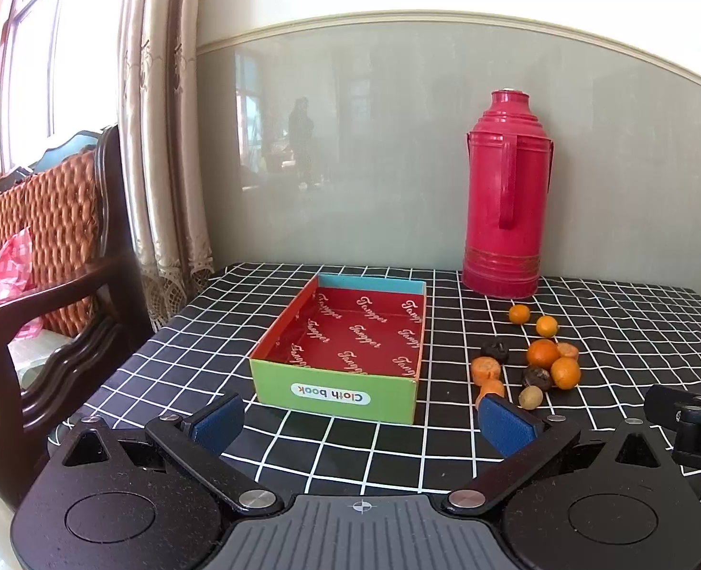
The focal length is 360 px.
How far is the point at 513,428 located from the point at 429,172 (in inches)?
25.33

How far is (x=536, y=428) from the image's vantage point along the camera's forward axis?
88 millimetres

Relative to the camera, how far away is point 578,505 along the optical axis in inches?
1.86

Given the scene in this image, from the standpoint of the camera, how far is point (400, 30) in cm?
57.9

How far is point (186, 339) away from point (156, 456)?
44.4 centimetres

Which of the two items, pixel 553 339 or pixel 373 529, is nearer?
pixel 373 529

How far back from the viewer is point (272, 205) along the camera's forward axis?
76.7cm

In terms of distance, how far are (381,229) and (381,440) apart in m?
0.503

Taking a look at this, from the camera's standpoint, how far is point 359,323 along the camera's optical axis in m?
0.509

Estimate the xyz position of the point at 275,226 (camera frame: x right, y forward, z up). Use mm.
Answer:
(-167, 781, 132)

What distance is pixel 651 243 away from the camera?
0.595 m

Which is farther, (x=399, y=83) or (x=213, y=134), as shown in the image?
(x=213, y=134)

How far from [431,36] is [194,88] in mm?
499

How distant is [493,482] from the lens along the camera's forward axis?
6.2 centimetres

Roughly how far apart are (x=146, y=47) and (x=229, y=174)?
368mm

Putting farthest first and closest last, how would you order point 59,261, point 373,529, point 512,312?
point 59,261
point 512,312
point 373,529

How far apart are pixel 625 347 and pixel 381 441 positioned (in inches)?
15.69

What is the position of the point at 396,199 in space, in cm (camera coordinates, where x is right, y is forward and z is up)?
(9.2, 70.8, 17.4)

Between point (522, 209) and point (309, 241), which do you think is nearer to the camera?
point (522, 209)

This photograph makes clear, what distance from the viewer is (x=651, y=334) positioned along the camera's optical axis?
0.428m

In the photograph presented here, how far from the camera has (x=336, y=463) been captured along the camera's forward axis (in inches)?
11.03

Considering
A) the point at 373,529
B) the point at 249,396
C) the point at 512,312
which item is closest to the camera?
the point at 373,529

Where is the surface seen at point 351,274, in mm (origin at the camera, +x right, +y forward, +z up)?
(2, 706, 21)
